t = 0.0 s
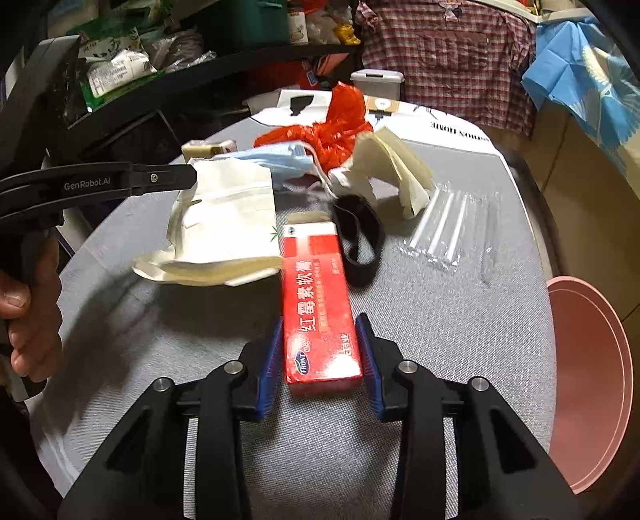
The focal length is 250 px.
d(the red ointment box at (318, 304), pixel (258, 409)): 6.5 cm
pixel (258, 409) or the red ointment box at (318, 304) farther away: the red ointment box at (318, 304)
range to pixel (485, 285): 14.3 cm
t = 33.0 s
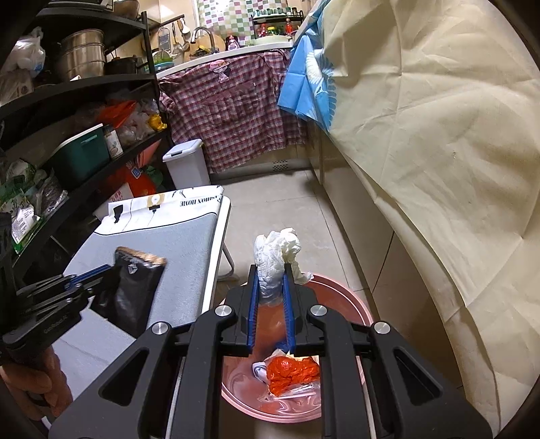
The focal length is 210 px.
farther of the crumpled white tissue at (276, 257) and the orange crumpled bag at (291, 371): the orange crumpled bag
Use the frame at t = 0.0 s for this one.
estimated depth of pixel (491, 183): 22.0 cm
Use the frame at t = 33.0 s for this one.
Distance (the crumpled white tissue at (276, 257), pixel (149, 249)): 38.9 cm
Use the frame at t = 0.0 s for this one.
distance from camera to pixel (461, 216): 19.0 cm
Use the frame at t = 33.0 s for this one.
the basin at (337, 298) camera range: 32.1 cm
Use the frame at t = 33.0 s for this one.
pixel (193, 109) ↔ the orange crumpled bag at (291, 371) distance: 126.1 cm
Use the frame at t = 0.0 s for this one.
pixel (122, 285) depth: 17.2 cm
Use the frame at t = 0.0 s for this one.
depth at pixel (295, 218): 16.7 cm
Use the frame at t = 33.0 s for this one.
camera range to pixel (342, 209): 67.5 cm
